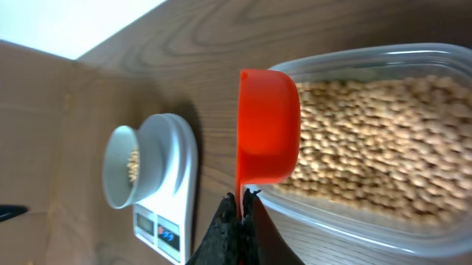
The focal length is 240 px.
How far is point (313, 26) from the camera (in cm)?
25.6
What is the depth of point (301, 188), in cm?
18.6
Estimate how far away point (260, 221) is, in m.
0.07
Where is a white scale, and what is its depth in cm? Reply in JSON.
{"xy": [163, 213], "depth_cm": 37.1}
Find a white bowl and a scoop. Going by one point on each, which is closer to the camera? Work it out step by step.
White bowl: pixel (113, 173), depth ≈ 39.2 cm
Scoop: pixel (269, 101), depth ≈ 10.1 cm
Comparison: 10.1 < 39.2
Closer: scoop
